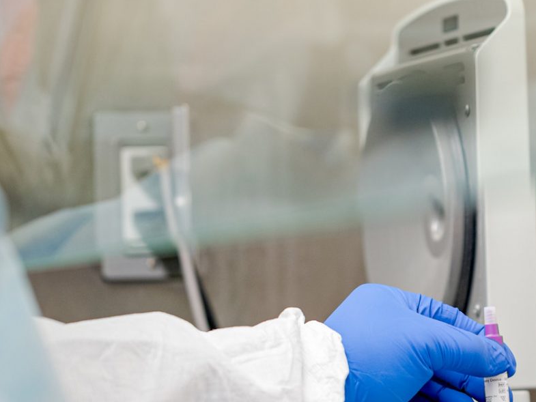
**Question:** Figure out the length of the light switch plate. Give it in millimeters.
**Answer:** 125

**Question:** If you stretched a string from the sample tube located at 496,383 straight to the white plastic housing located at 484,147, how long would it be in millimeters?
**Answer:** 168

